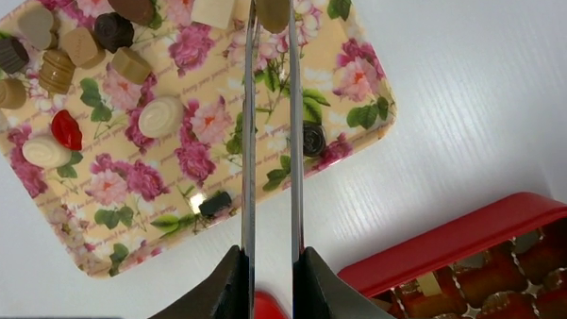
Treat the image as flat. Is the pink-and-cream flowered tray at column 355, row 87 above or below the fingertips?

Above

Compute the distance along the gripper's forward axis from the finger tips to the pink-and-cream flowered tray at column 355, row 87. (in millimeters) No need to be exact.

About 165 millimetres

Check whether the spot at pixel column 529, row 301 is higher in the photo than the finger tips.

No

